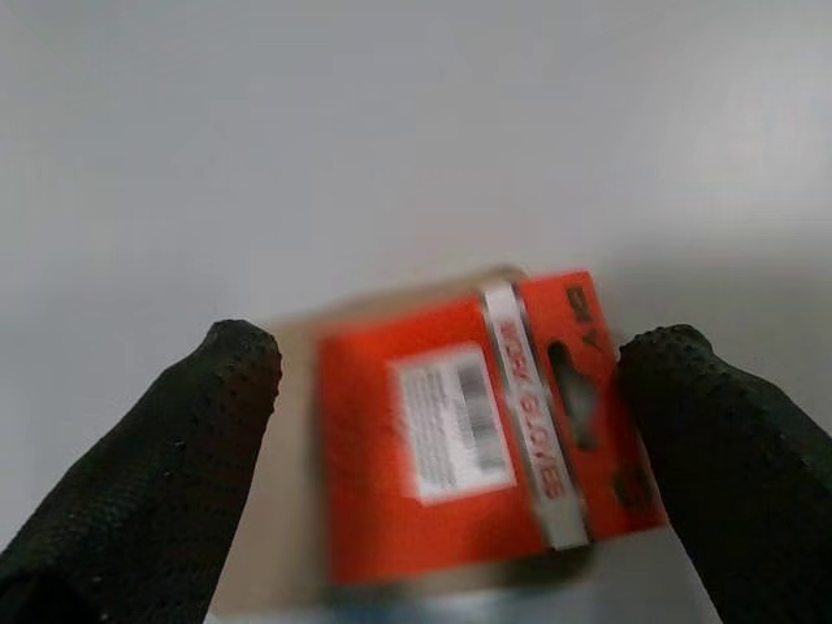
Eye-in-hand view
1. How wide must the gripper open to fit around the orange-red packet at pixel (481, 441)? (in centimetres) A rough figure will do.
6 cm
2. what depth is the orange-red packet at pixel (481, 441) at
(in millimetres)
104 mm
